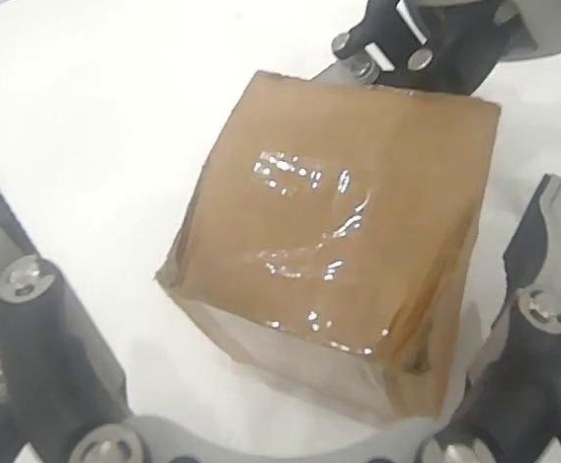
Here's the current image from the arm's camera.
spatial distance the surface at (x=495, y=456) to the surface at (x=212, y=211) (centimeters): 8.5
camera-nearest of the surface at (x=249, y=186) and the surface at (x=495, y=456): surface at (x=495, y=456)
viewer distance to the surface at (x=539, y=309) (centimeters): 8.6
camera depth of the surface at (x=507, y=43) (centimeters): 14.0
